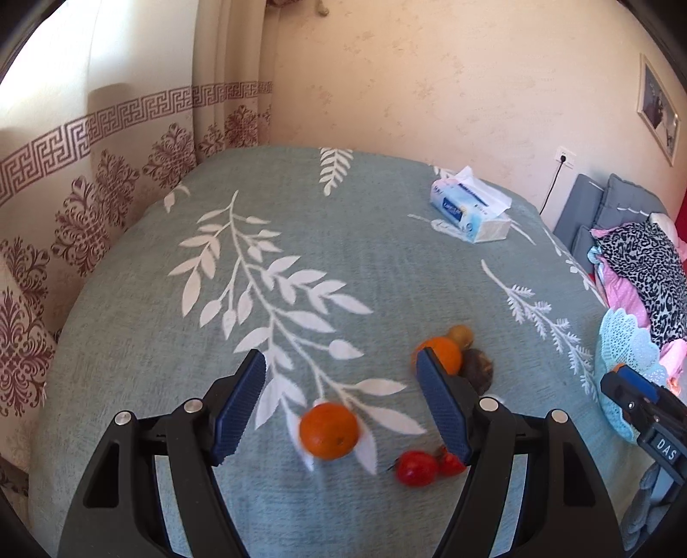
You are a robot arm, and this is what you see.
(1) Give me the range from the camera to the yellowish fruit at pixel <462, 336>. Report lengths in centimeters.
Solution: 21.4cm
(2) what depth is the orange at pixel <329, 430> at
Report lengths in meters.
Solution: 0.139m
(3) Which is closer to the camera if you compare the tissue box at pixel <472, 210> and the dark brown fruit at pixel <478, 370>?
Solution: the dark brown fruit
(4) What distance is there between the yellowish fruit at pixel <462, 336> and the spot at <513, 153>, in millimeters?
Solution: 1270mm
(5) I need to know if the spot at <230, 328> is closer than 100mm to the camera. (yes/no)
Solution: no
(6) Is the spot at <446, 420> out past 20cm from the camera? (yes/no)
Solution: no
